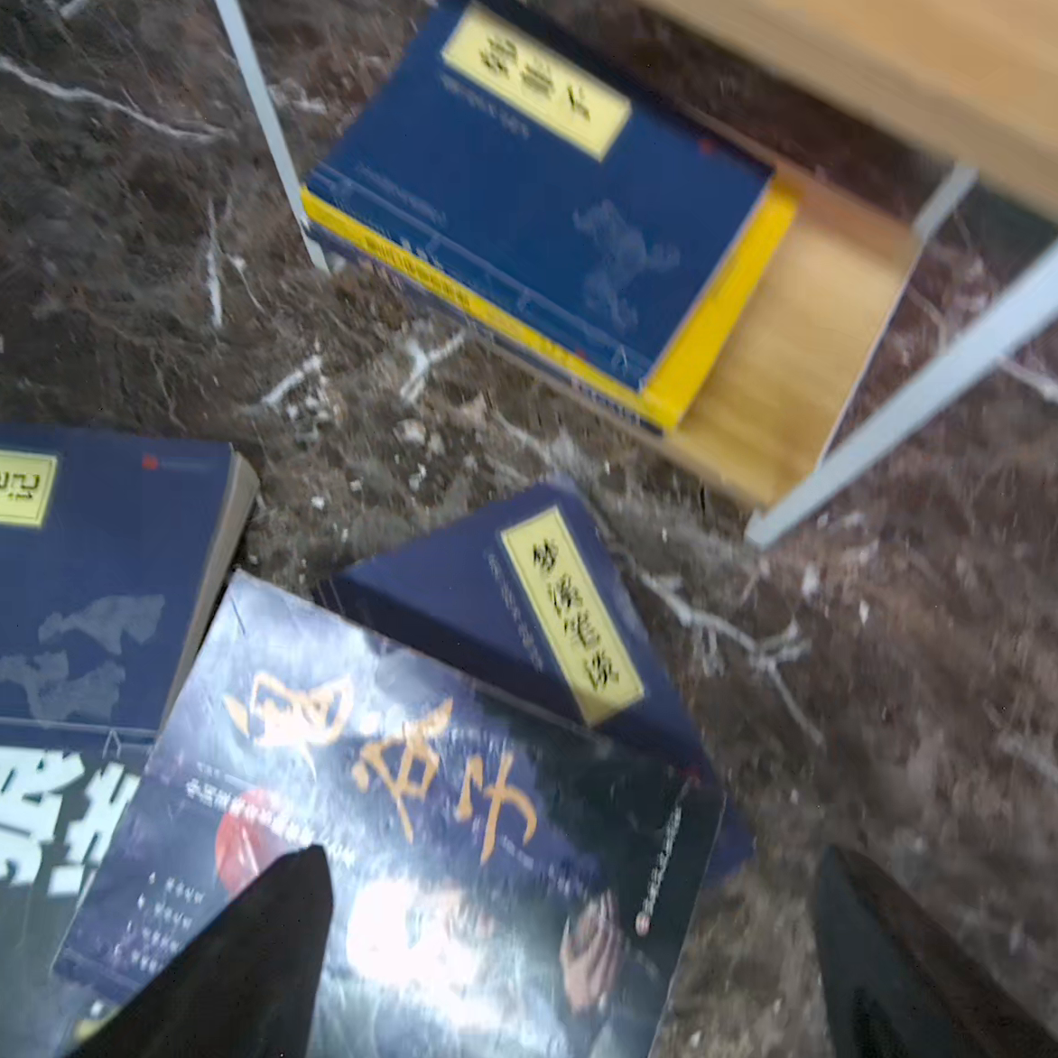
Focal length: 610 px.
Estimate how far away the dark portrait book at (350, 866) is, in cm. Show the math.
Actual size ≈ 20.8 cm
Edge pixels: (145, 772), (661, 1009)
Apparent size = sqrt((661 - 145)^2 + (1009 - 772)^2) = 568 px
Distance from the camera = focal length * actual size / apparent size = 610 * 20.8 / 568 = 22.3 cm
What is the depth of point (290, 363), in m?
0.33
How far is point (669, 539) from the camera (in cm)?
32.0
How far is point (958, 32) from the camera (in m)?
0.14
